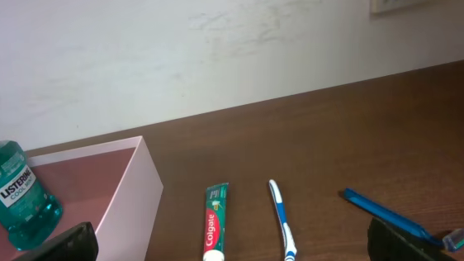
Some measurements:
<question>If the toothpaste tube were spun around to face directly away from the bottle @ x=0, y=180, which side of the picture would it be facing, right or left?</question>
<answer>Right.</answer>
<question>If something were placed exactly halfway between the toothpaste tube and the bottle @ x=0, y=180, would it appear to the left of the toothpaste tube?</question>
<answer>Yes.</answer>
